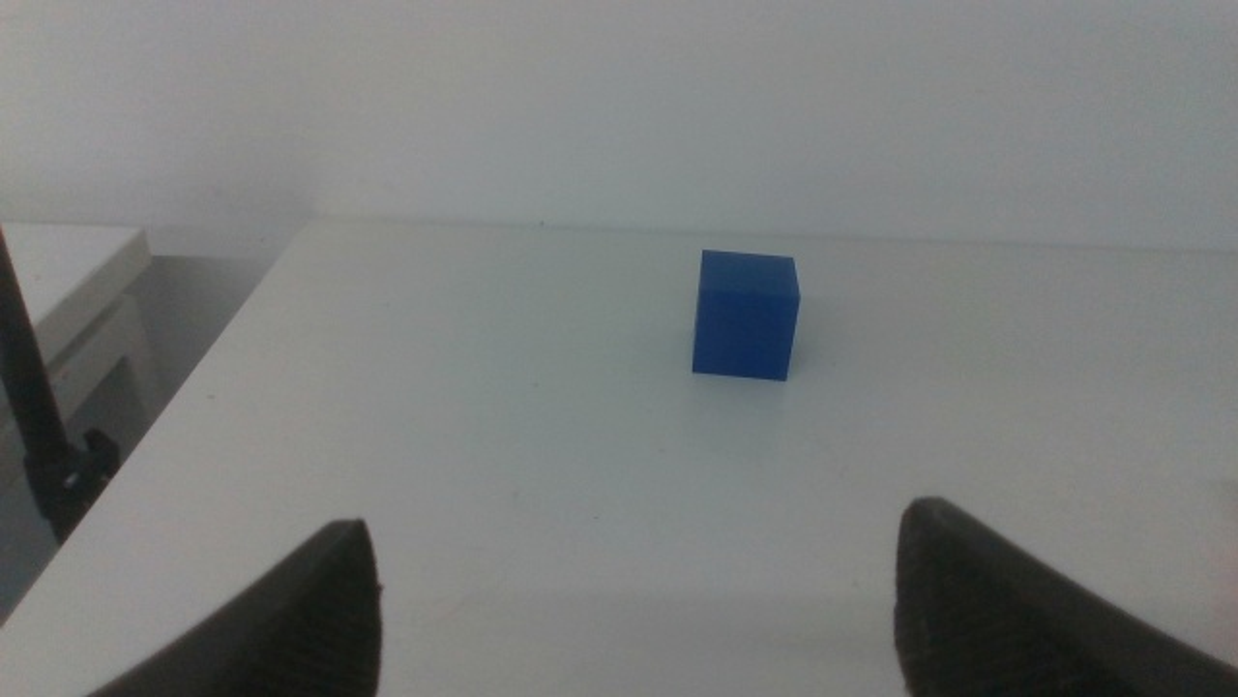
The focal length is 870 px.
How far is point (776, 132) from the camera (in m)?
0.604
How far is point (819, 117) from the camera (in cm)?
59.8
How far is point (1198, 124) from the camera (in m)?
0.596
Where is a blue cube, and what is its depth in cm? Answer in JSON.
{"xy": [749, 287], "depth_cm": 44.3}
